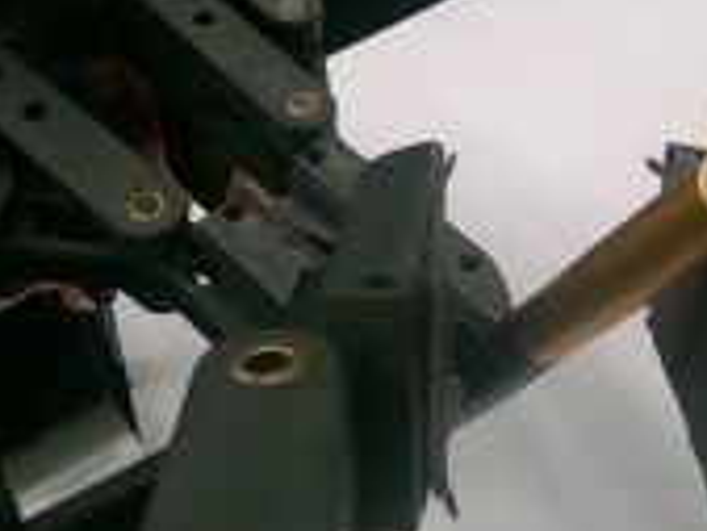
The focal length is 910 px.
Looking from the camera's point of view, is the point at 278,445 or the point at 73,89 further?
the point at 73,89

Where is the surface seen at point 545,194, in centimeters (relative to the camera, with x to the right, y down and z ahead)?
(7.4, -2.7, 34.1)

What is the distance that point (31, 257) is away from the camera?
0.414 feet

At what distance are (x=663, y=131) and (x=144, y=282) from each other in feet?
0.873

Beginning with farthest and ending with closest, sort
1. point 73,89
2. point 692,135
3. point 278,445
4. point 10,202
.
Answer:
point 692,135 → point 73,89 → point 10,202 → point 278,445

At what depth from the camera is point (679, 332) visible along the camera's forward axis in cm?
8.4

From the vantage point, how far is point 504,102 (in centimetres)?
41.1

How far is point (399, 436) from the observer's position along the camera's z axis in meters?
0.075

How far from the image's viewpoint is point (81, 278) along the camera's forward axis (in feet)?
0.424

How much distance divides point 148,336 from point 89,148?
0.253 meters

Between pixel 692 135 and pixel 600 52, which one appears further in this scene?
pixel 600 52

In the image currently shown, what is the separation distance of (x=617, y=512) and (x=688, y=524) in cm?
1.8

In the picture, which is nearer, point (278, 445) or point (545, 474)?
point (278, 445)

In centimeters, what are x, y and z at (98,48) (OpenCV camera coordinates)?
(-4.5, -3.9, 16.6)

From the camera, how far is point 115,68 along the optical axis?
6.69 inches

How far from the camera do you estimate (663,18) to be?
41.3cm

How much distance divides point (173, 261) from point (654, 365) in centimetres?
17.1

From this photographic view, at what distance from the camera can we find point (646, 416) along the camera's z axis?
0.798ft

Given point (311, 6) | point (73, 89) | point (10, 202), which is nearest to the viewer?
point (10, 202)

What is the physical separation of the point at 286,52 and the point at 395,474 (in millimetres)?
93

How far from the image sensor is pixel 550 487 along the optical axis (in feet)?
0.784

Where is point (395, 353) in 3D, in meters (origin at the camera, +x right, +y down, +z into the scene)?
(0.004, 0.007, 0.074)

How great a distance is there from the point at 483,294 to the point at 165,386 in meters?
0.246
